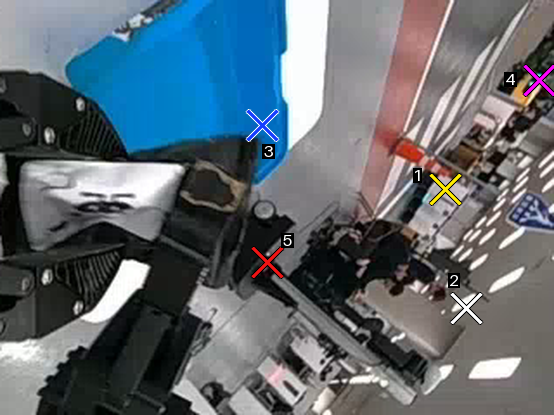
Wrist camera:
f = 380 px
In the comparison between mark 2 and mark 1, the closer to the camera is mark 2.
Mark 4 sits 7.83 m from the camera.
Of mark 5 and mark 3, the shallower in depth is mark 3.
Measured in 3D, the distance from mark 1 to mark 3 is 8.19 m.
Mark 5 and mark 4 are 7.99 m apart.
